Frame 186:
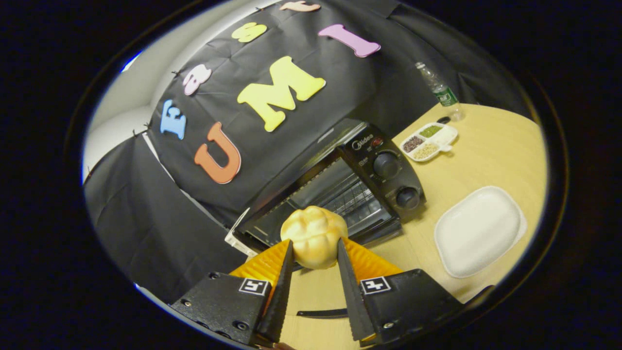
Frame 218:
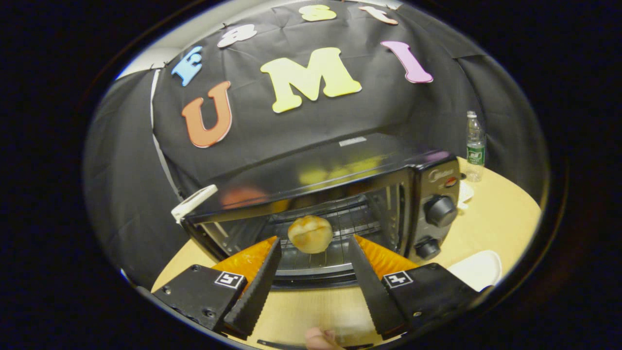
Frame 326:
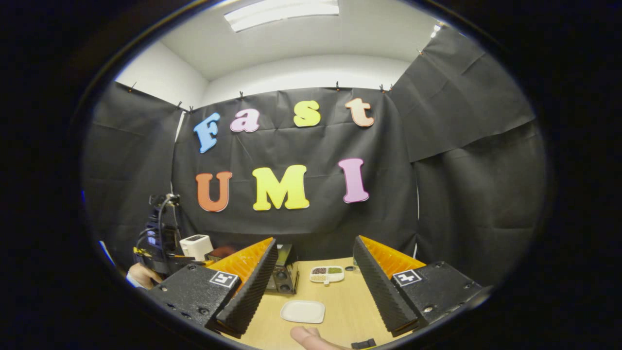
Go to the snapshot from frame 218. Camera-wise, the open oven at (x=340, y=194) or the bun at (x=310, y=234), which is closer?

open oven

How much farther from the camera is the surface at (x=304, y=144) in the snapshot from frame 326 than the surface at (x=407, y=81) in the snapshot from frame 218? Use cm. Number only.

62.1

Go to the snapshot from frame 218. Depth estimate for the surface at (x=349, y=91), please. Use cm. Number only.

48.9

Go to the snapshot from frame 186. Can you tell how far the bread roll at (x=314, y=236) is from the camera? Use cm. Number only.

13.3

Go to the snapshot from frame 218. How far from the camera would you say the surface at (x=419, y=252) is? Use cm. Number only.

14.6

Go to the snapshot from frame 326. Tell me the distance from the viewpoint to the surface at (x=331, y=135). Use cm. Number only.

104.0

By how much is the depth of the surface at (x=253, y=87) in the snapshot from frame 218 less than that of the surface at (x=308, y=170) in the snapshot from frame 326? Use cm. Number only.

49.8

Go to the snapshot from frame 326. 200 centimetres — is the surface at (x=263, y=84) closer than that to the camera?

yes

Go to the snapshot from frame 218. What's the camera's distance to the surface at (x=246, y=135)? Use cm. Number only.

56.4

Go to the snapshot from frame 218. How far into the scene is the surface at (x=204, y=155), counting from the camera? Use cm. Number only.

59.2

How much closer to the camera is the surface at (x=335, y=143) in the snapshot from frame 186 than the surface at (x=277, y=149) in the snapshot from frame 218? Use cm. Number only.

36.4

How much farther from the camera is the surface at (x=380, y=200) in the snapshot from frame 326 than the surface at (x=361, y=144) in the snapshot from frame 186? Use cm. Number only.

73.6

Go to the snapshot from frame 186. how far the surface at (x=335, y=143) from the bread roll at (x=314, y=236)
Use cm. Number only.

13.3

